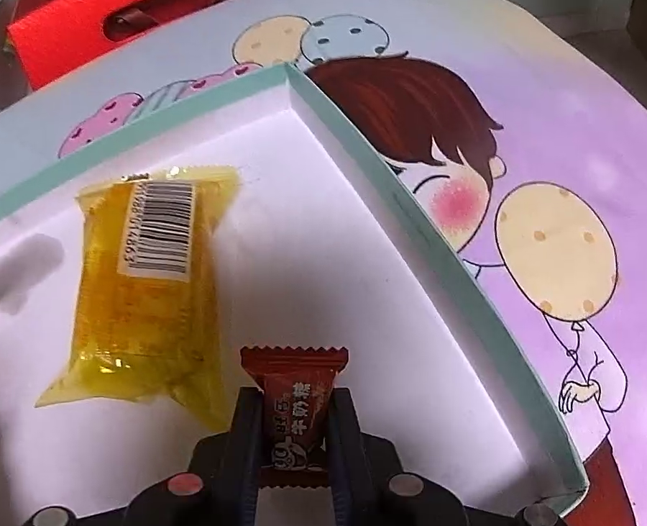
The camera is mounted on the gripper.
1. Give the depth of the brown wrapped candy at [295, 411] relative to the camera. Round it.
About 4 inches
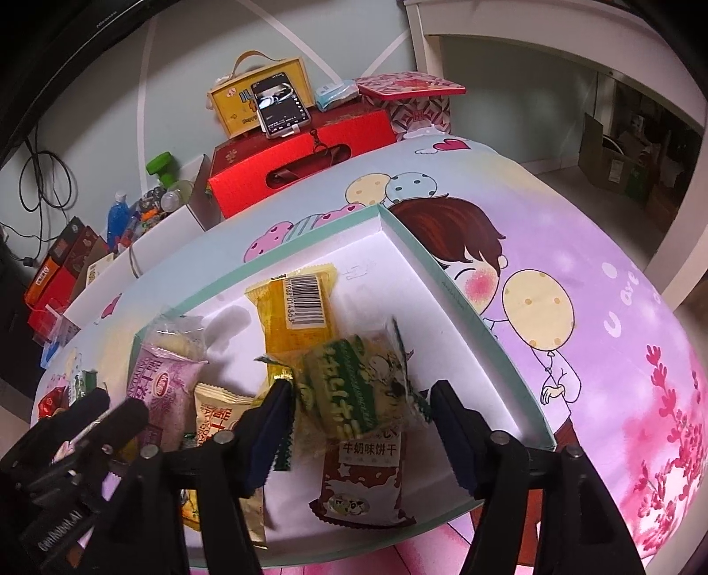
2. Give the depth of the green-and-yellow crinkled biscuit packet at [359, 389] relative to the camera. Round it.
About 5 inches
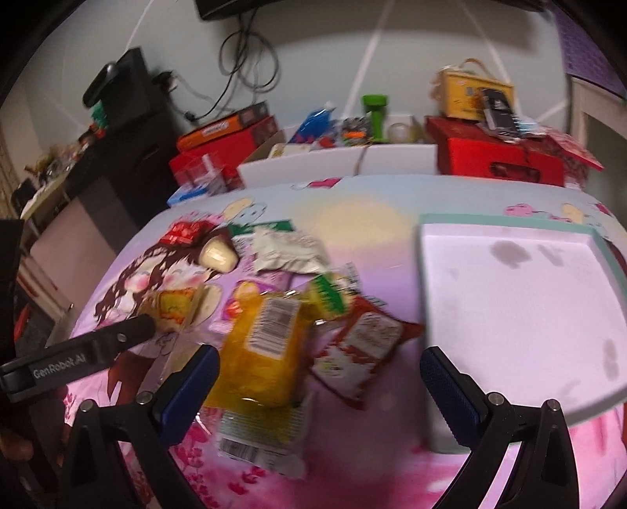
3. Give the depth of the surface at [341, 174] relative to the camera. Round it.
About 17 inches
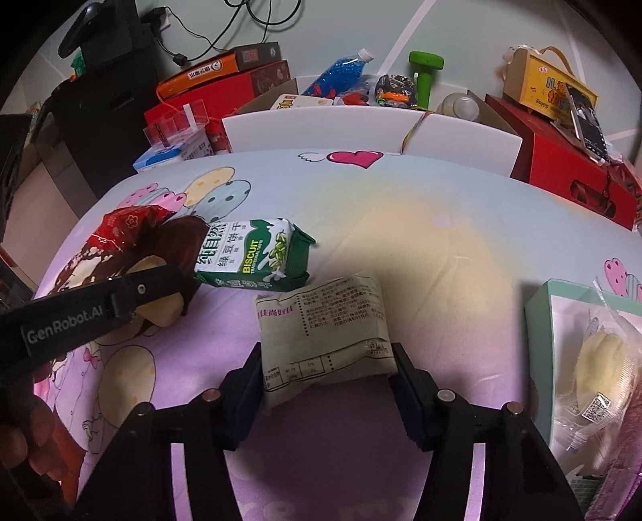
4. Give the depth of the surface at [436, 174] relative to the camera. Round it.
About 8 inches
